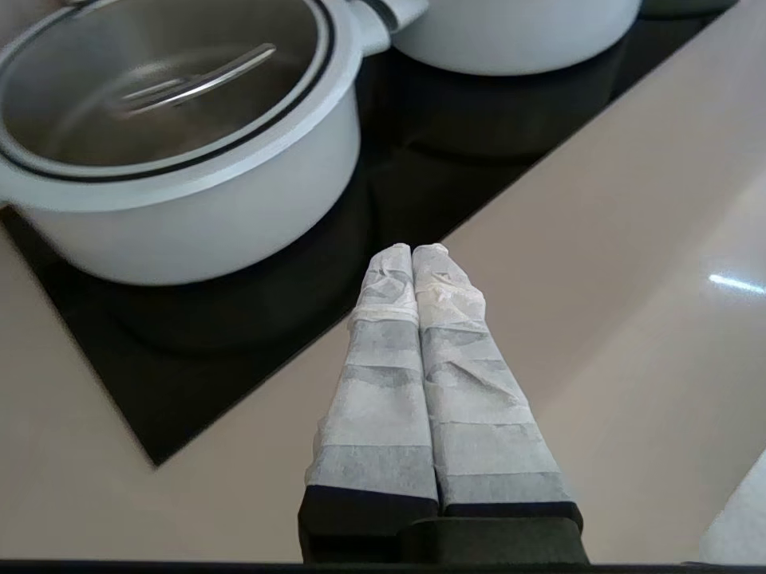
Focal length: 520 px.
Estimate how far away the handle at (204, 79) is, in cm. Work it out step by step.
Real size ≈ 17.7 cm
Opposite edges: (114, 113), (271, 55)
Size in pixels = √((271 - 114)² + (113 - 55)²) = 167 px
Distance = focal length × real size / size in pixels = 520 × 17.7 / 167 = 55.1 cm
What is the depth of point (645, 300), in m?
0.398
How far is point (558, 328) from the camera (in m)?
0.392
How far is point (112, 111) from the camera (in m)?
0.541
